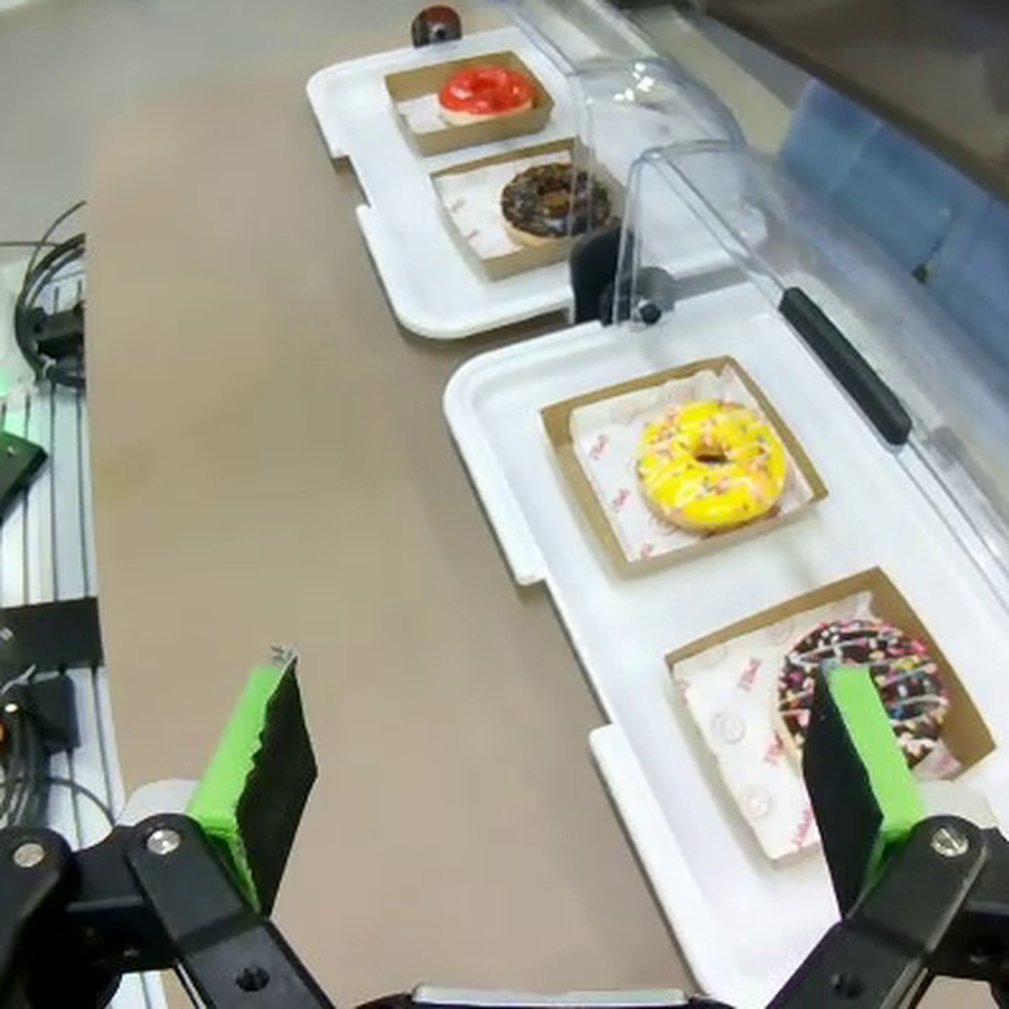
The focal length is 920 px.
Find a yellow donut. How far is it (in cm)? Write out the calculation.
Location: (707, 461)
Endpoints: (639, 467), (784, 467)
Size in pixels = 784 - 639 = 145 px
Real size: about 9.0 cm
Distance from the camera = focal length * real size / size in pixels = 920 * 9.0 / 145 = 57.1 cm
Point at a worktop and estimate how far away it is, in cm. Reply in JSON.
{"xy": [278, 374], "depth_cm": 67.1}
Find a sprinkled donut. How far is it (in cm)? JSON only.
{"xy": [908, 682], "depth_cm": 43.8}
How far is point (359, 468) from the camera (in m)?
0.607
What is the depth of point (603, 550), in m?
0.548
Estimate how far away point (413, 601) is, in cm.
54.0
